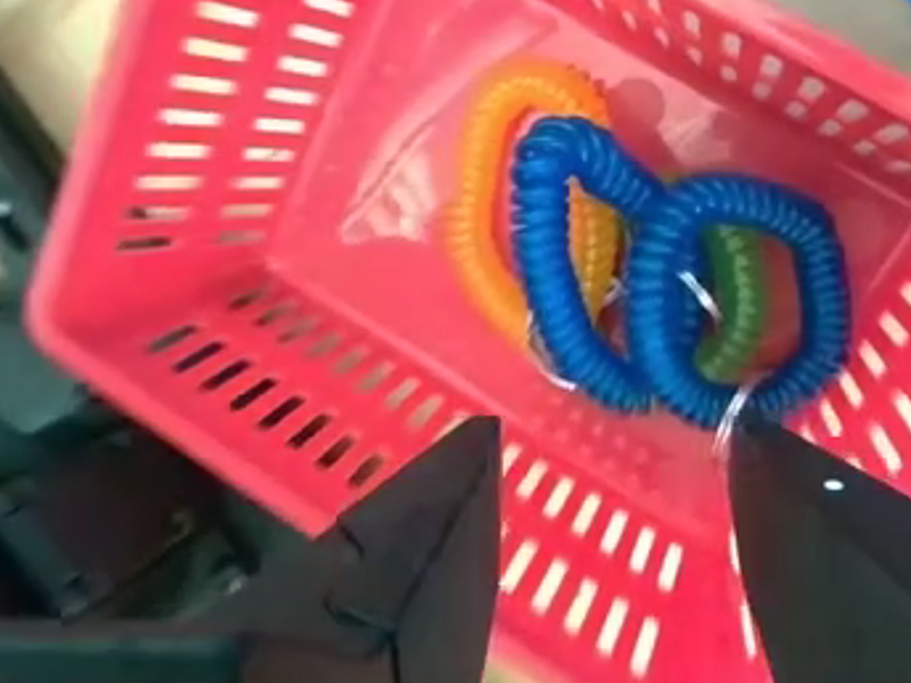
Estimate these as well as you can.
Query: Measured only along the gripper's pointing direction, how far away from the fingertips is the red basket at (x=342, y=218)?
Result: About 100 mm
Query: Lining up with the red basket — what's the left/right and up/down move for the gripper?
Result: 56 mm to the left and 6 mm up
